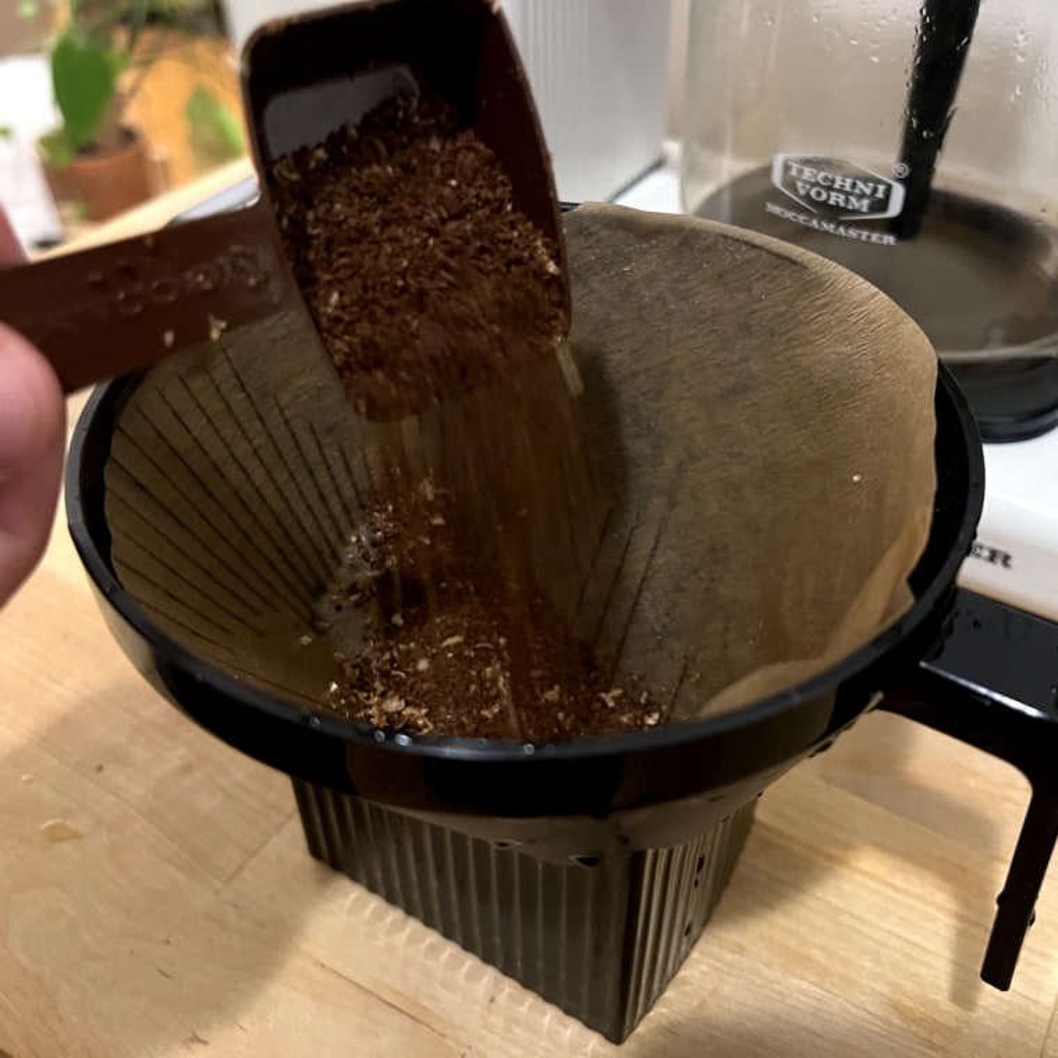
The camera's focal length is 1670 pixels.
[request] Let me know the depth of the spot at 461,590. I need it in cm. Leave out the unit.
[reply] 42.7
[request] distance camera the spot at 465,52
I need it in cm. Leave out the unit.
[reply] 36.3
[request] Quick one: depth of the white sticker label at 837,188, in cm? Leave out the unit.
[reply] 44.3
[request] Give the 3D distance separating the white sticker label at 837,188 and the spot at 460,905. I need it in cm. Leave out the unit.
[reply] 21.0
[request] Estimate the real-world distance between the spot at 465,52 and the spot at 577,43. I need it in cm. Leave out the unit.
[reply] 12.0
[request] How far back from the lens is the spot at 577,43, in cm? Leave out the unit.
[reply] 47.5
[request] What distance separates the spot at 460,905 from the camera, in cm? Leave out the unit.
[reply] 38.6
